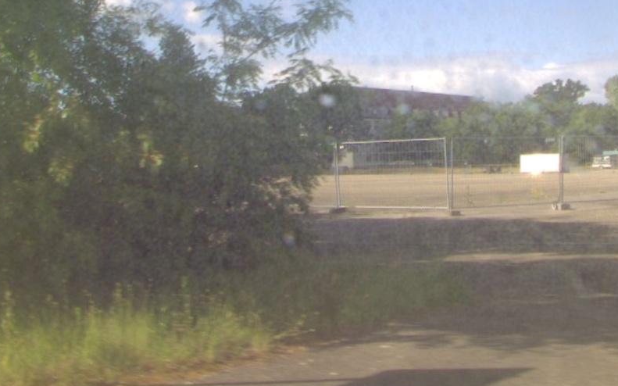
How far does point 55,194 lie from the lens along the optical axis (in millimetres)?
6247

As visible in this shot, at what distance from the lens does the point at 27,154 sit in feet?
22.0

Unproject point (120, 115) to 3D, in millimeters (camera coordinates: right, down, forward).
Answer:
(-2096, -832, 8380)

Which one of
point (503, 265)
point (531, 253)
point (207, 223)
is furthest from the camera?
point (531, 253)

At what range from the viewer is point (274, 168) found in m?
8.88

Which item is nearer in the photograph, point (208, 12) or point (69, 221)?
point (69, 221)

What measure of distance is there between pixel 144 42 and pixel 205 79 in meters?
1.62

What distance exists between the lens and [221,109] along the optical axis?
8198 mm

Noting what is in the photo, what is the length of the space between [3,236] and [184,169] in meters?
1.90

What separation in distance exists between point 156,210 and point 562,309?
408cm

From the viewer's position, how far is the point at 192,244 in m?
8.13

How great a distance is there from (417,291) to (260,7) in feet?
11.8

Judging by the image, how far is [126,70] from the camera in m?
8.49

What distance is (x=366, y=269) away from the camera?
31.8 feet

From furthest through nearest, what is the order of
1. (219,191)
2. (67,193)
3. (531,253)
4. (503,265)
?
(531,253) > (503,265) > (219,191) > (67,193)

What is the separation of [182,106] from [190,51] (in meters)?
1.47

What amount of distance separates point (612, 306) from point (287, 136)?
12.5 ft

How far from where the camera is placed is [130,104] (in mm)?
8029

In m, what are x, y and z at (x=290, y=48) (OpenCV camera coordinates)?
(-0.25, -1.76, 9.63)

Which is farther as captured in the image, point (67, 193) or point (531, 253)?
point (531, 253)

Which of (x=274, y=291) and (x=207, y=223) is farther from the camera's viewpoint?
(x=207, y=223)

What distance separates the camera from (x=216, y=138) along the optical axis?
796 cm

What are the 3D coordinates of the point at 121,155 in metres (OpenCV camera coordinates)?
(-1.67, -0.32, 6.72)
